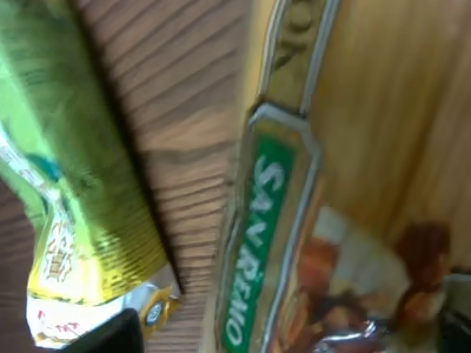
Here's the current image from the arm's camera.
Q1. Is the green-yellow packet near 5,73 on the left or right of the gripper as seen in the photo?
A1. The answer is left.

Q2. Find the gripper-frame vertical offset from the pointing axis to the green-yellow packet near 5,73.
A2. The gripper should go 5.6 centimetres up.

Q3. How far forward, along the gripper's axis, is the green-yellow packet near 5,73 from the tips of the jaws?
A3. The green-yellow packet near 5,73 is 4.9 centimetres ahead.

